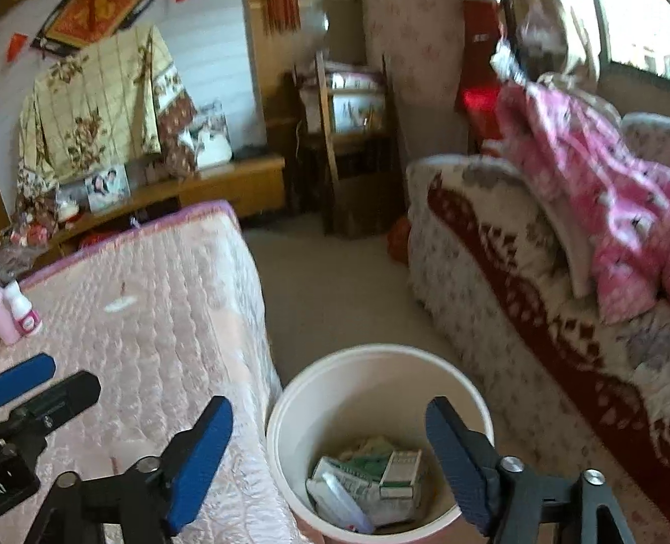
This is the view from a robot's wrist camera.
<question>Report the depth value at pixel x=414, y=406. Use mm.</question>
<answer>Roughly 437 mm from the viewpoint.</answer>
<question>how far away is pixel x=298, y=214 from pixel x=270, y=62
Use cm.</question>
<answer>The distance is about 96.2 cm.</answer>
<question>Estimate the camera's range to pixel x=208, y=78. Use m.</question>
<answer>1.372 m.</answer>
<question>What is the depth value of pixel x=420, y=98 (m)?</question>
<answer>About 1.351 m.</answer>
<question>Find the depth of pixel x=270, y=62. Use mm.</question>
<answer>Its depth is about 1434 mm.</answer>
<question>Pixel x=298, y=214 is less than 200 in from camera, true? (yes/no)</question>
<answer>yes</answer>
